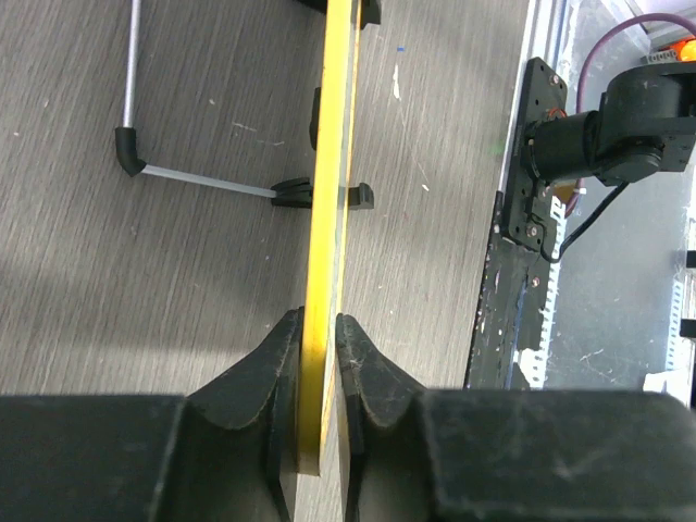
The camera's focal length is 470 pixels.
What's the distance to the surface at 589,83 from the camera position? That's 0.591 meters.
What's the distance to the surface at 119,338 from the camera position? That's 0.249 meters.
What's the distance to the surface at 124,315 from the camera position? That's 0.251 meters.
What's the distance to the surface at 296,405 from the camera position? That's 0.112 meters.
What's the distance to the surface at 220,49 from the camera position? That's 0.289 meters.
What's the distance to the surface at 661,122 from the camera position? That's 0.378 meters.
